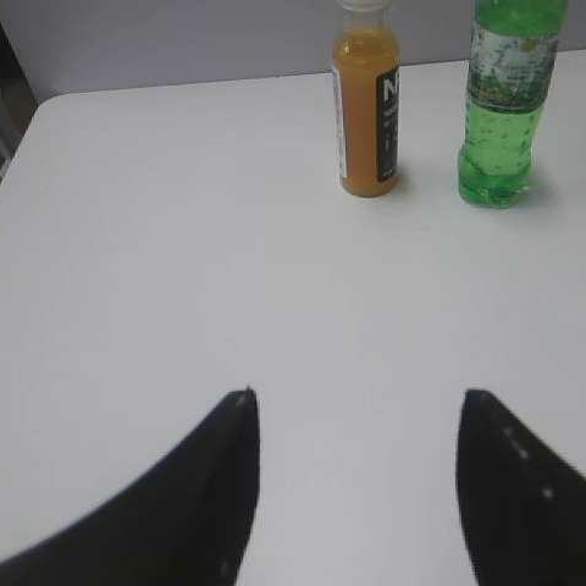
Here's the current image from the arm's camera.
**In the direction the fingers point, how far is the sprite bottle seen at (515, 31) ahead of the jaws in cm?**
30.5 cm

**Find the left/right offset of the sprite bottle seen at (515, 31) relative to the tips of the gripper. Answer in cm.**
right 10.1 cm

